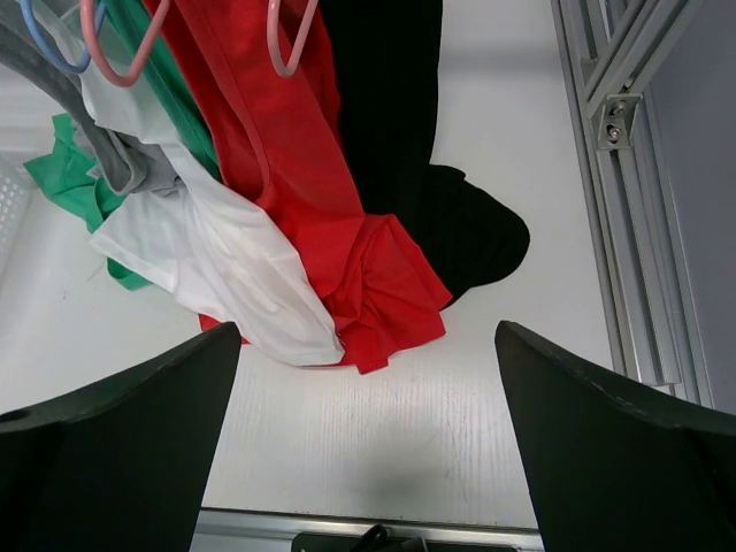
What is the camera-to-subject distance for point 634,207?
1.482 ft

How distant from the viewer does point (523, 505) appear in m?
0.400

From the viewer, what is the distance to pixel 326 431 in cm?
43.4

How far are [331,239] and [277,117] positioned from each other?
13.9 cm

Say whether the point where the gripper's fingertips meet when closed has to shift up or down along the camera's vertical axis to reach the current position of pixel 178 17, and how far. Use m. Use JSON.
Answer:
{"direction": "up", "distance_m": 0.149}

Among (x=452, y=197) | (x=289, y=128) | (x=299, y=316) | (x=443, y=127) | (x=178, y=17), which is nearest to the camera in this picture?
(x=178, y=17)

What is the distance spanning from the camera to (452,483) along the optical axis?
41.0 cm

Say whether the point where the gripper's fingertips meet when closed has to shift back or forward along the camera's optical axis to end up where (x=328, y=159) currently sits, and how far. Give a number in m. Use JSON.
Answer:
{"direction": "forward", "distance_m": 0.177}

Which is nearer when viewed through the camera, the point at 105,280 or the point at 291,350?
the point at 291,350

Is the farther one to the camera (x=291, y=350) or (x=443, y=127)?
(x=443, y=127)

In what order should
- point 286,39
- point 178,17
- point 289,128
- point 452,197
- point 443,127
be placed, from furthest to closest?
point 443,127 > point 452,197 > point 289,128 > point 286,39 > point 178,17

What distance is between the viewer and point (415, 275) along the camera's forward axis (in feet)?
1.471

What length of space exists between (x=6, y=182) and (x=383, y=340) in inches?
18.07

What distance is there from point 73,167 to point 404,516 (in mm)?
540

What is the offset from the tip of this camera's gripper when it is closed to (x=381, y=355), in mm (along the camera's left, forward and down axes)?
(-13, 291, 55)

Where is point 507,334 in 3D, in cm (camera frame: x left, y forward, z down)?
(-4.4, 14.1, 1.6)

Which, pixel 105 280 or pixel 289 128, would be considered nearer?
pixel 289 128

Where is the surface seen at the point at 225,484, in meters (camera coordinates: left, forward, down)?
(0.137, 0.425, 0.193)

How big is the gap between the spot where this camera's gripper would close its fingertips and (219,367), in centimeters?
4.7

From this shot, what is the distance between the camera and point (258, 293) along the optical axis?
0.407 metres

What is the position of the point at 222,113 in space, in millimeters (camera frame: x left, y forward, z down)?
(97, 294, -111)

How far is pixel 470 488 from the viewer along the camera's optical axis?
408 mm

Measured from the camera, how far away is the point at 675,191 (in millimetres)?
469

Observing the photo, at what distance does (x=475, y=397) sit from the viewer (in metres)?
0.434

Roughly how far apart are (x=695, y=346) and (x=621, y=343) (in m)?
0.078

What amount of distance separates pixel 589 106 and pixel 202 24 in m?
0.419

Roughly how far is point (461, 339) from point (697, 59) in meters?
0.358
